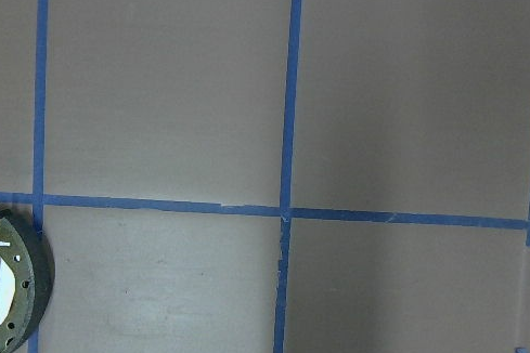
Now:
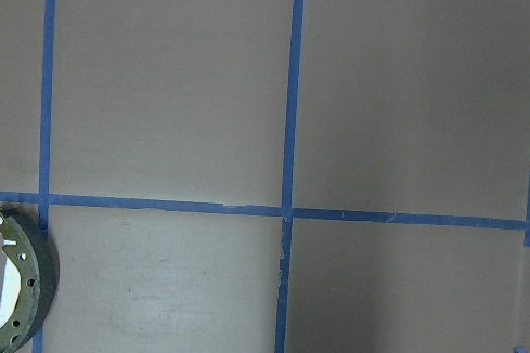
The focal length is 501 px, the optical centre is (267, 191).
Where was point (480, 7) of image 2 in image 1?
[482, 2]
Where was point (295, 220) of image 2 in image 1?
[294, 220]
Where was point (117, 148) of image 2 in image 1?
[112, 148]
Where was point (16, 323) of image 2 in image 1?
[11, 325]
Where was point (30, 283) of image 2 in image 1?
[25, 285]
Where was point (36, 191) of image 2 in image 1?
[30, 191]
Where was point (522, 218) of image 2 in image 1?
[524, 217]
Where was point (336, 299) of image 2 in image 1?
[335, 300]
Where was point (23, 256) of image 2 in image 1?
[17, 257]
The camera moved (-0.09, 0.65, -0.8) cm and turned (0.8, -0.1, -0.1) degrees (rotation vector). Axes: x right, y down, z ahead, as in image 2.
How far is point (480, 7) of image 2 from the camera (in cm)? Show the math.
In image 1: (482, 2)
Lens distortion: small
Corrected for the turn = (482, 2) rotated by (-0.8, 0.1, 0.1) degrees = (482, 10)
Shift in y = 10 − 7 = 3 px, too small to triangulate
Depth by eye ≈ 48.7 cm
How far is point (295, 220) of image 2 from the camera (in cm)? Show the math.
In image 1: (294, 220)
Lens distortion: small
Corrected for the turn = (294, 220) rotated by (-0.8, 0.1, 0.1) degrees = (295, 227)
Shift in y = 227 − 220 = 7 px, too small to triangulate
Depth by eye ≈ 49.5 cm
